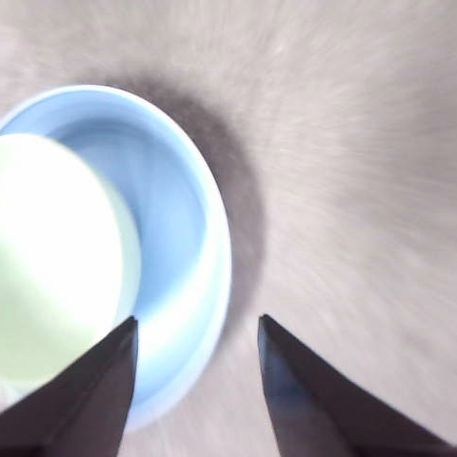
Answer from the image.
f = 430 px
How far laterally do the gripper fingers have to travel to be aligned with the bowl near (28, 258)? Left: 10.5 cm
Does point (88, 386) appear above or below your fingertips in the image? Below
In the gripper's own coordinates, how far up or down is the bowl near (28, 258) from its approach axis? Down: 4.3 cm
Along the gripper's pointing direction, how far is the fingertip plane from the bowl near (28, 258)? Around 13.9 cm
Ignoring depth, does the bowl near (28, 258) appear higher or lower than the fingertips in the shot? Higher
